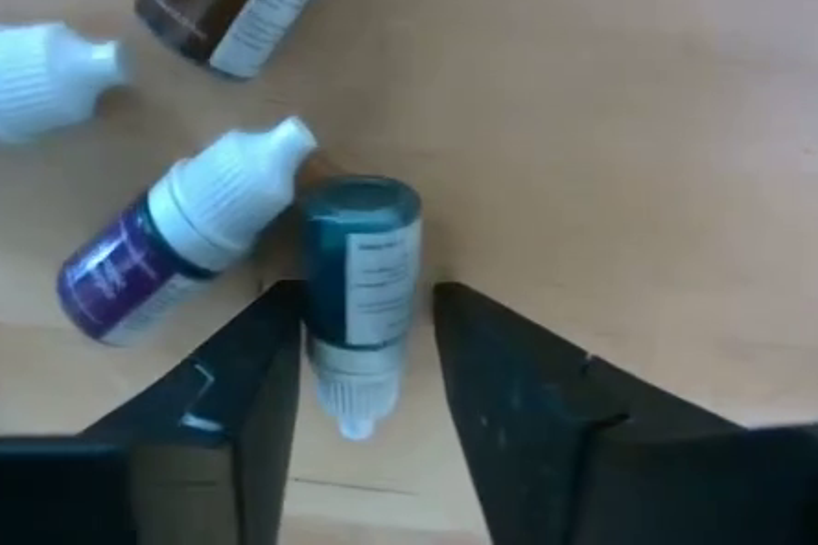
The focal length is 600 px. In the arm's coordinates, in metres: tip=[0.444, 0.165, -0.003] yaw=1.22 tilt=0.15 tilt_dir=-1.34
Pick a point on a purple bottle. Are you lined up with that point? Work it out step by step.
Purple bottle: at (153, 242)
Spot straight below the gripper: (383, 314)
Gap right in the picture ≈ -0.034 m
Gap up in the picture ≈ 0.022 m
Picture right, in the arm's axes = (cos(yaw), sin(yaw)) = (cos(1.22), sin(1.22)) = (0.344, 0.939)
Picture up, in the arm's axes = (-sin(yaw), cos(yaw)) = (-0.939, 0.344)
Move = gap right · picture right + gap up · picture up = -0.034 · (0.344, 0.939) + 0.022 · (-0.939, 0.344) = (-0.032, -0.024) m
Target = tip + move = (0.444, 0.165) + (-0.032, -0.024) = (0.412, 0.141) m
Distance to move = √((-0.032)² + (-0.024)²) = 0.040 m
Lined up (within 0.02 m)? 0.040 ≥ 0.02, so no
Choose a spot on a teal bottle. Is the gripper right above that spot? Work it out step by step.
Teal bottle: at (362, 258)
Spot straight below the gripper: (383, 314)
Gap right in the picture ≈ -0.004 m
Gap up in the picture ≈ 0.020 m
Picture right, in the arm's axes = (cos(yaw), sin(yaw)) = (cos(1.22), sin(1.22)) = (0.344, 0.939)
Picture up, in the arm's axes = (-sin(yaw), cos(yaw)) = (-0.939, 0.344)
Move = gap right · picture right + gap up · picture up = -0.004 · (0.344, 0.939) + 0.020 · (-0.939, 0.344) = (-0.020, 0.003) m
Target = tip + move = (0.444, 0.165) + (-0.020, 0.003) = (0.424, 0.168) m
Distance to move = √((-0.020)² + 0.003²) = 0.02022 m
Lined up (within 0.02 m)? 0.02022 ≥ 0.02, so no
